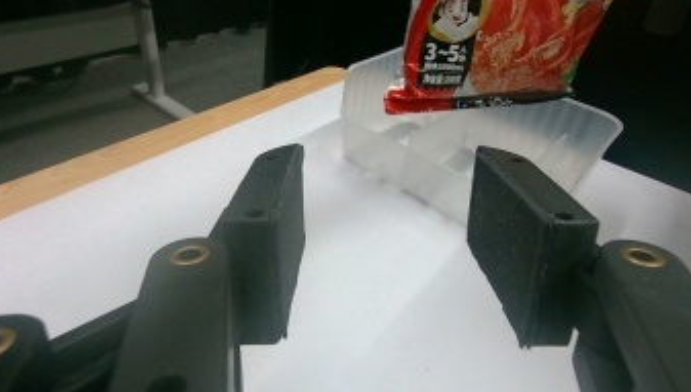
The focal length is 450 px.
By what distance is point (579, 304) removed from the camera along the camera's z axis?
7.8 cm

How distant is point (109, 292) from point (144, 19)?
62.64 inches

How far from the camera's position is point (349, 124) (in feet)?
1.435

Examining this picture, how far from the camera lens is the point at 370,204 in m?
0.418

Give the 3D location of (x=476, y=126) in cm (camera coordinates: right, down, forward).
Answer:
(14.6, -7.7, 49.0)

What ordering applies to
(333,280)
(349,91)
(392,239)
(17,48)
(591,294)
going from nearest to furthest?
(591,294) < (333,280) < (392,239) < (349,91) < (17,48)

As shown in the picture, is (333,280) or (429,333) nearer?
(429,333)

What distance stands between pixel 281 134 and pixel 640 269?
45.7cm

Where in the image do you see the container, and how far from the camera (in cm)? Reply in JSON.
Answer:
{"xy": [540, 138], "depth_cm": 44.7}

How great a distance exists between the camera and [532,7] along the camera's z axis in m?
0.267

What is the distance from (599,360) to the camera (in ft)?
0.235

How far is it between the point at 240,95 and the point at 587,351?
2056mm

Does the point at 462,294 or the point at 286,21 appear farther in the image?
the point at 286,21

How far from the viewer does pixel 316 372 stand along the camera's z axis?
0.913 ft

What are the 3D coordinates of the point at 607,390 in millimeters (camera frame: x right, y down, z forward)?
(42, 31, 69)

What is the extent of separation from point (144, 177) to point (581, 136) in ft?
1.354

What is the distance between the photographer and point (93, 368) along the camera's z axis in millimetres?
65

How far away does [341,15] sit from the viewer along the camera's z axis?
1423mm

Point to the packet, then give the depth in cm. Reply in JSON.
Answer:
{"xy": [499, 31], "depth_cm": 27.0}
